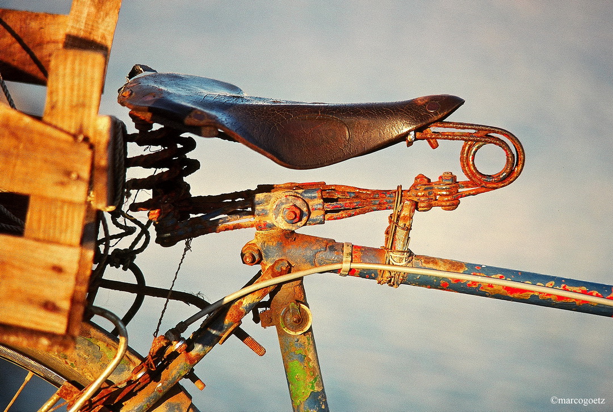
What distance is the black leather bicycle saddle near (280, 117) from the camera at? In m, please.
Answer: Around 0.835m.
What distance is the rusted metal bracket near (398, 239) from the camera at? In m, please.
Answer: Around 0.852m.
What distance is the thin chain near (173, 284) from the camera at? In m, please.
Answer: Around 0.861m.
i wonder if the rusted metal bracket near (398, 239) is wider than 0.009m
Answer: yes
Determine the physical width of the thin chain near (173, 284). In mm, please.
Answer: Maybe 3mm.
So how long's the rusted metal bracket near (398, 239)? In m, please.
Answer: I'd put the rusted metal bracket near (398, 239) at 0.084m.
